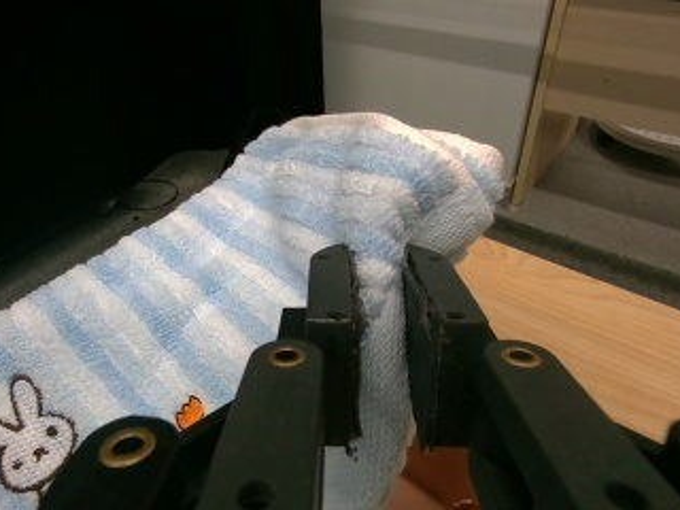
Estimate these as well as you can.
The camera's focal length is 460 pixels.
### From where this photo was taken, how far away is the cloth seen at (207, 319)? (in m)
Around 0.123 m

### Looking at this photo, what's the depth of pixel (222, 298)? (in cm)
Around 13.0 cm

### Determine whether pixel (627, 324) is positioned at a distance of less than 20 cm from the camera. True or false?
False

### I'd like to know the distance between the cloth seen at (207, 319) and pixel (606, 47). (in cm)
Around 125.3 cm

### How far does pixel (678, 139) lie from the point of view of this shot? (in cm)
Around 146.1 cm

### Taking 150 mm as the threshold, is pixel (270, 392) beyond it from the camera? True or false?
False

